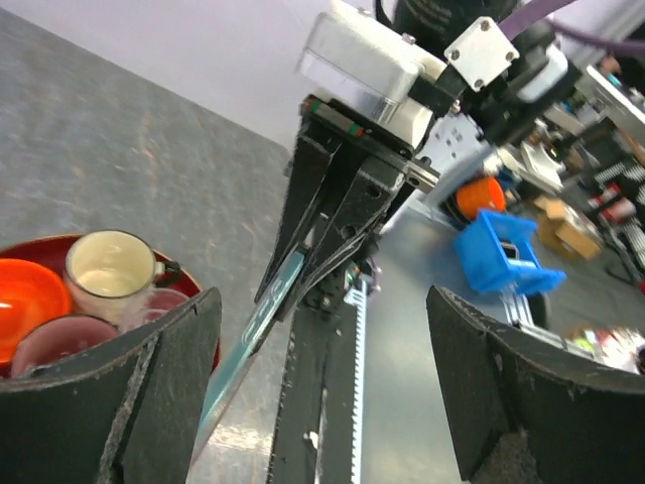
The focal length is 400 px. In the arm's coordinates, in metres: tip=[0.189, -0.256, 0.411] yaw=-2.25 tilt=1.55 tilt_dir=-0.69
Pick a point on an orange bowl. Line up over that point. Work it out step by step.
Orange bowl: at (34, 296)
Going straight down, the gripper lands at: (169, 465)
Offset right in the image ≈ -0.181 m
Offset up in the image ≈ 0.141 m
Image right, in the arm's axes = (cos(yaw), sin(yaw)) = (cos(-2.25), sin(-2.25)) = (-0.628, -0.778)
Image up, in the arm's axes = (-sin(yaw), cos(yaw)) = (0.778, -0.628)
Move = offset right × image right + offset up × image up = -0.181 × (-0.628, -0.778) + 0.141 × (0.778, -0.628) = (0.223, 0.052) m
New position = tip + move = (0.189, -0.256) + (0.223, 0.052) = (0.412, -0.204) m
Distance to move = √(0.223² + 0.052²) = 0.229 m
Lined up before moving (within 0.02 m)? 0.229 ≥ 0.02, so no
